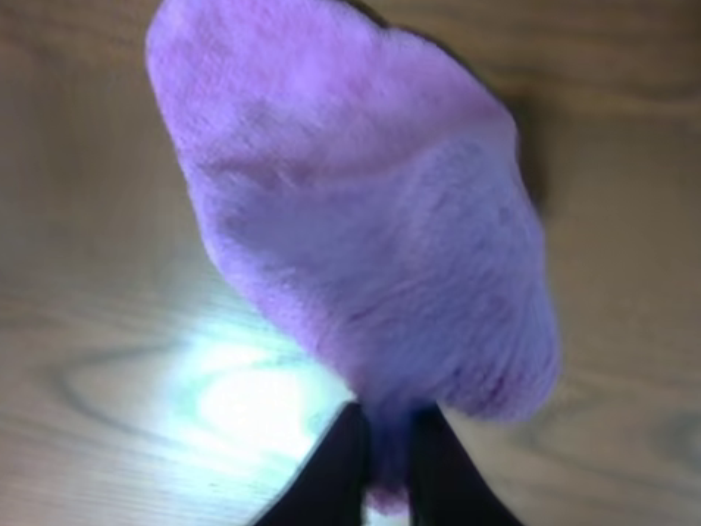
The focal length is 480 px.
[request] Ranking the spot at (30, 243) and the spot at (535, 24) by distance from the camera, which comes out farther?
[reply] spot at (30, 243)
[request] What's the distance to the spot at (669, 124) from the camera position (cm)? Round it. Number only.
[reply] 28
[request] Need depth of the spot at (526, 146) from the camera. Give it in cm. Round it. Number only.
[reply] 29
